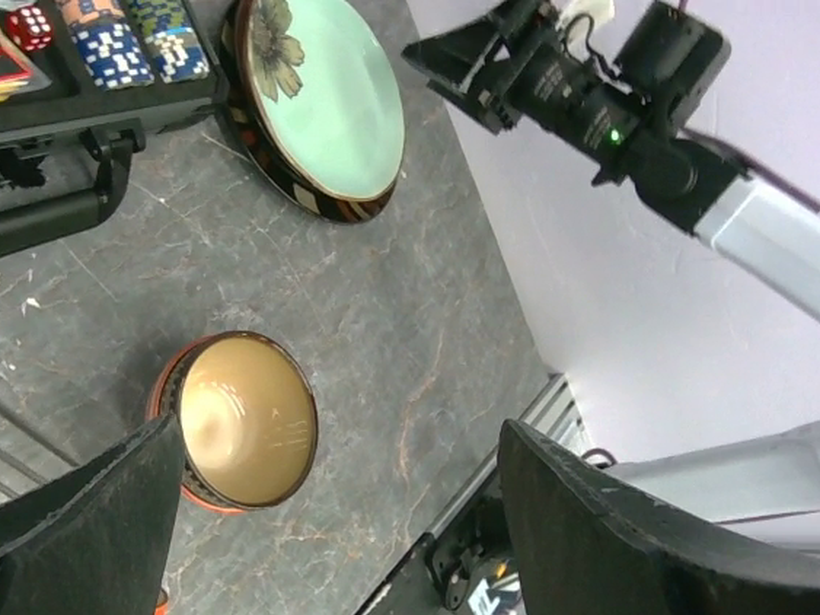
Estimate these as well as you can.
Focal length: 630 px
Q: Is the tan bowl seen at (232, 386) to the gripper's left or to its right?
A: Left.
